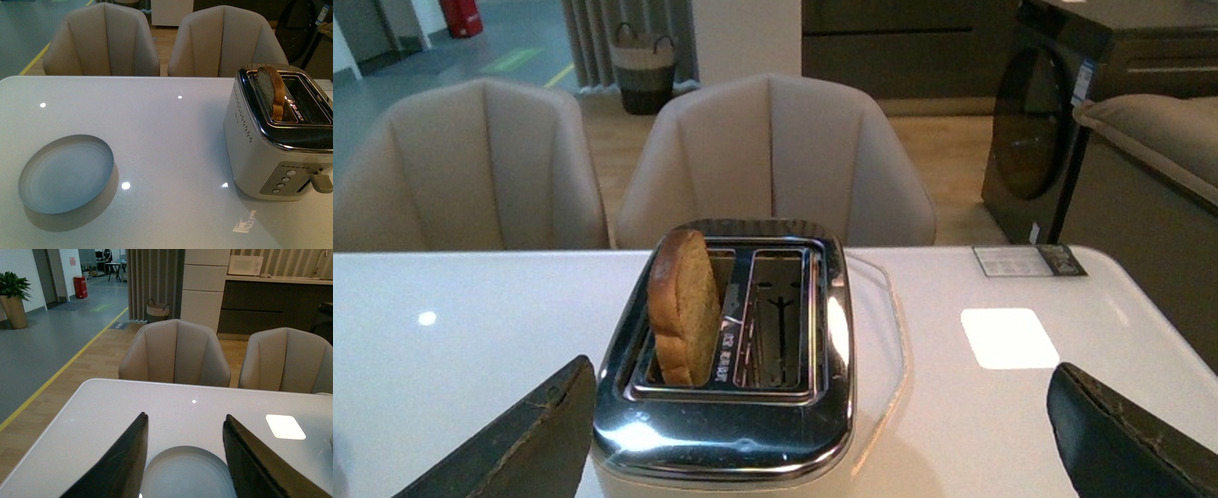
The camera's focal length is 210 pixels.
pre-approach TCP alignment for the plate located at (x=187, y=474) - right 3.7 cm, then down 33.9 cm
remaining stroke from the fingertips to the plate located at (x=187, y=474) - 20.3 cm
